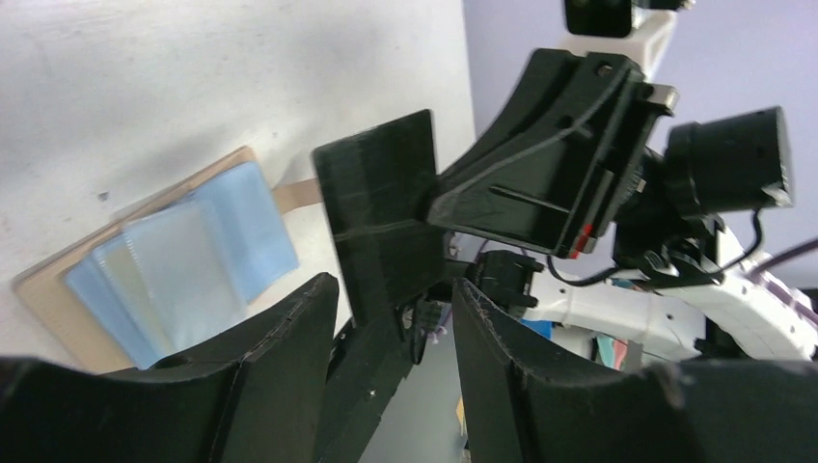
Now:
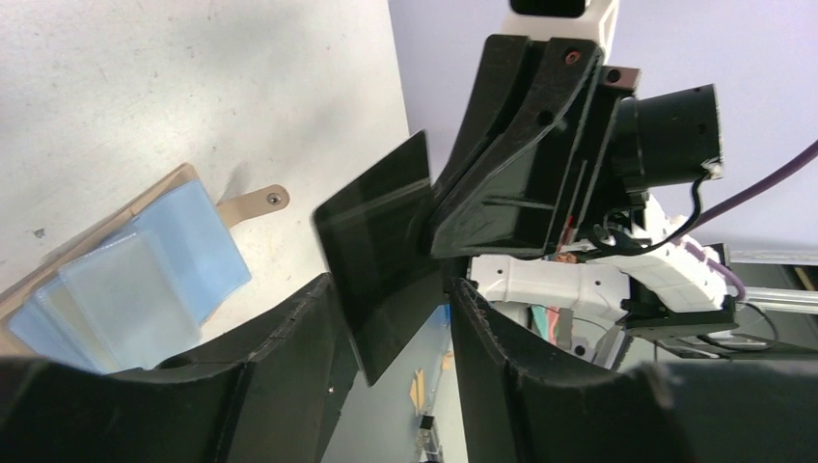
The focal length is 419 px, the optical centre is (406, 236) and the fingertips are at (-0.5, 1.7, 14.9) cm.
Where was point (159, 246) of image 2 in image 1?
[213, 222]
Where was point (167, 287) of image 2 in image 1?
[218, 262]
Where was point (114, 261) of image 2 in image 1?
[169, 231]
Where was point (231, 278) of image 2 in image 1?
[280, 264]
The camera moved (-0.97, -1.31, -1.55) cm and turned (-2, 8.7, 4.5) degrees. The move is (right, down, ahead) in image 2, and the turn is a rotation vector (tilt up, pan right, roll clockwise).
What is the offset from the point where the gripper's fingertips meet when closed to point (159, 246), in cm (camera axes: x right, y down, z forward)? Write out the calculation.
Same point in image 1: (213, 222)
Lens distortion: small
Corrected for the turn = (213, 222) rotated by (2, -8.7, -4.5) degrees = (128, 225)
Disparity in x = 128 - 159 = -31 px
Pixels from centre = 128 - 406 = -278 px
Depth = (focal length × move right - pixels from centre × move ahead) / disparity = (419 × (-0.97) - (-278) × (-1.55)) / (-31) = (-406.43 - 430.9) / (-31) = -837.33 / (-31) = 27.0 cm
Right of the camera ≈ -16.1 cm
Down from the camera ≈ 0.6 cm
From the fingertips = (right, down, depth) - fingertips = (-16.1, 0.6, 27.0) - (-0.5, 1.7, 14.9) = (-15.6, -1.1, 12.1) cm
Between the fingers? no
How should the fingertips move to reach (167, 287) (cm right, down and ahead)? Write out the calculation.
Same point in image 1: (218, 262)
Lens distortion: small
Corrected for the turn = (218, 262) rotated by (2, -8.7, -4.5) degrees = (138, 267)
Disparity in x = 138 - 167 = -29 px
Pixels from centre = 138 - 406 = -268 px
Depth = (focal length × move right - pixels from centre × move ahead) / disparity = (419 × (-0.97) - (-268) × (-1.55)) / (-29) = (-406.43 - 415.4) / (-29) = -821.83 / (-29) = 28.3 cm
Right of the camera ≈ -16.3 cm
Down from the camera ≈ 3.5 cm
From the fingertips = (right, down, depth) - fingertips = (-16.3, 3.5, 28.3) - (-0.5, 1.7, 14.9) = (-15.8, 1.8, 13.4) cm
Between the fingers? no
